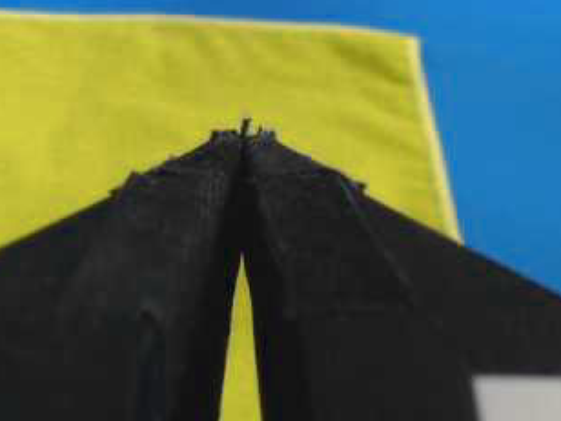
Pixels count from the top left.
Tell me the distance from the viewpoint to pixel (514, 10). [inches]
24.1

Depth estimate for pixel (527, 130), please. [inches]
21.8

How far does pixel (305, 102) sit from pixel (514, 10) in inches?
5.3

